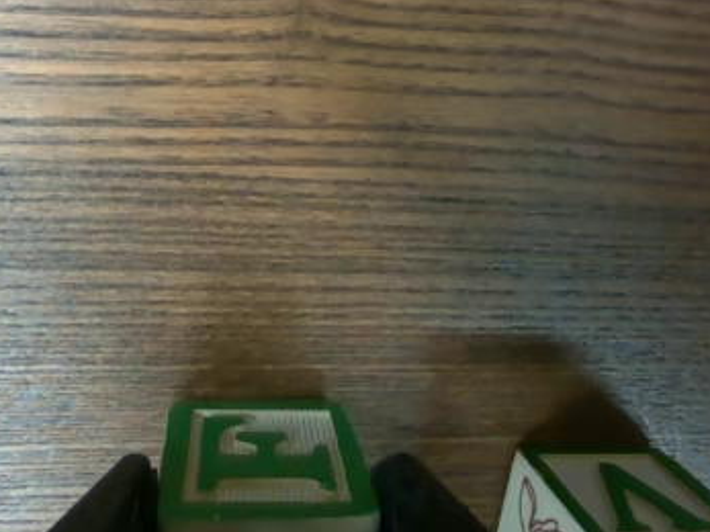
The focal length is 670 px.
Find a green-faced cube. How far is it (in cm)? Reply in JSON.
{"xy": [264, 485], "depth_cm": 9.0}
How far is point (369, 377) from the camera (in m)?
0.12
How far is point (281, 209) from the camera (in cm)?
10.5
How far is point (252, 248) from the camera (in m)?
0.11
